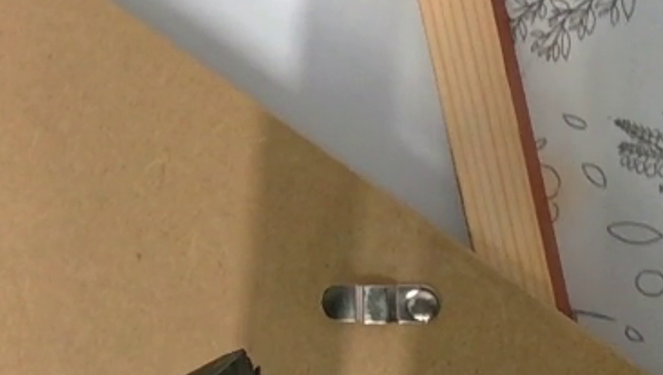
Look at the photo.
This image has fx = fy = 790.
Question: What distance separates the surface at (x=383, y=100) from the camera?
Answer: 18.1 centimetres.

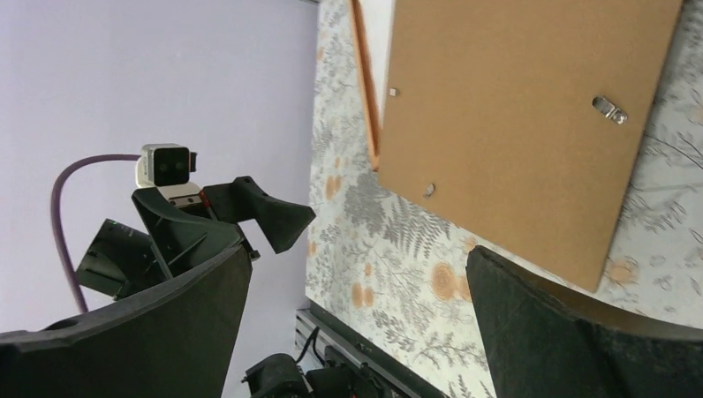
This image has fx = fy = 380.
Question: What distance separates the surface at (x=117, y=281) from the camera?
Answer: 39.6 centimetres.

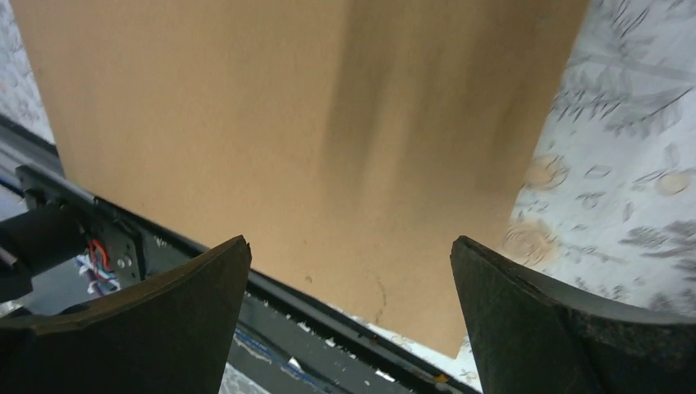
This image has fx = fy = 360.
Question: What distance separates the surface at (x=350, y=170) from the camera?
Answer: 20.8 centimetres.

